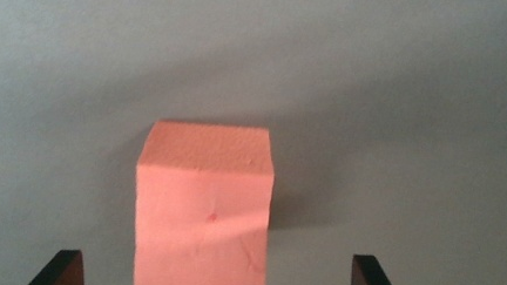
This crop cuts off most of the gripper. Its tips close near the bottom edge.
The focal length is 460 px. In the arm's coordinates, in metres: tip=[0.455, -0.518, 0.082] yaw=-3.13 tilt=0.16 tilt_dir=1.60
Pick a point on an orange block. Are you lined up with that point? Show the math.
Orange block: pixel (204, 210)
Where the gripper would land: (222, 237)
Gap right in the picture ≈ -0.007 m
Gap up in the picture ≈ 0.013 m
Picture right, in the arm's axes = (cos(yaw), sin(yaw)) = (cos(-3.13), sin(-3.13)) = (-1.000, -0.012)
Picture up, in the arm's axes = (-sin(yaw), cos(yaw)) = (0.012, -1.000)
Move = gap right × picture right + gap up × picture up = -0.007 × (-1.000, -0.012) + 0.013 × (0.012, -1.000) = (0.007, -0.013) m
Target = tip + move = (0.455, -0.518) + (0.007, -0.013) = (0.462, -0.531) m
Distance to move = √(0.007² + (-0.013)²) = 0.015 m
Lined up (within 0.02 m)? 0.015 < 0.02, so yes
